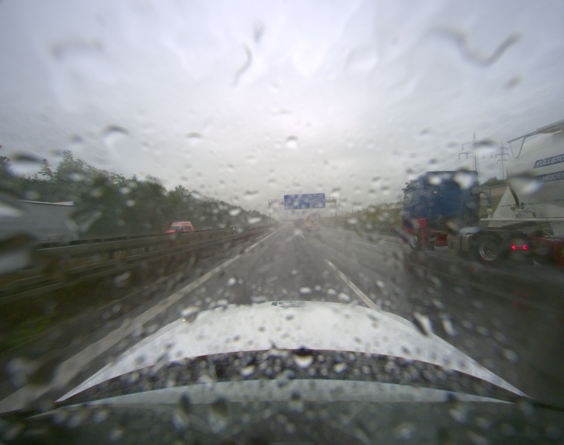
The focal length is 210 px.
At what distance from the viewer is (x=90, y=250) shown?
4.56 metres

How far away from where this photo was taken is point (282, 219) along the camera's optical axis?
6697 centimetres

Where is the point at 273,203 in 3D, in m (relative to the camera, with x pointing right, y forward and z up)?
(-4.00, 66.73, 5.66)

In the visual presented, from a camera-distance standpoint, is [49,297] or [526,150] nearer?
[49,297]

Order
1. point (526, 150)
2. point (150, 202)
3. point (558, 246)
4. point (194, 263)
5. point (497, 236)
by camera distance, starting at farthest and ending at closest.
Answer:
point (150, 202)
point (194, 263)
point (497, 236)
point (526, 150)
point (558, 246)

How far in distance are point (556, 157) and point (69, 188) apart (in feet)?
144

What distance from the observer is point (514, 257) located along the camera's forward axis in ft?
19.2

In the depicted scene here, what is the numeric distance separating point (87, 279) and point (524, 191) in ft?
36.3

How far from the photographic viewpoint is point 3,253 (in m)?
3.13

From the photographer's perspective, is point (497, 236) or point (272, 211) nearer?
point (497, 236)

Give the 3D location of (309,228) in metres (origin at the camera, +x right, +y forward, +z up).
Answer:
(3.30, 29.13, -1.04)

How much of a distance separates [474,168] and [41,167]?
151ft

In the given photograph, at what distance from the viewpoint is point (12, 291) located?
10.1 feet

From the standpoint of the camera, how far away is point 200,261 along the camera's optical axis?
338 inches

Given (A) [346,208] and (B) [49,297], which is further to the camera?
(A) [346,208]

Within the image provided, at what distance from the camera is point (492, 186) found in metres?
8.61

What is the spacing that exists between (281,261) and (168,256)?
59.8 m

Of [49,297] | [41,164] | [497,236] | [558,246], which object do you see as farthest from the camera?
[41,164]

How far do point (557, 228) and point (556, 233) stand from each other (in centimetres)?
50

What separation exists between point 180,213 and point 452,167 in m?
62.3

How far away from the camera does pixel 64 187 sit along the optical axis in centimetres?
2919

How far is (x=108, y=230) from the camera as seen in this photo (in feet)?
112

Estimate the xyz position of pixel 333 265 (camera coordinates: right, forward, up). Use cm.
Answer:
(163, 730, -151)
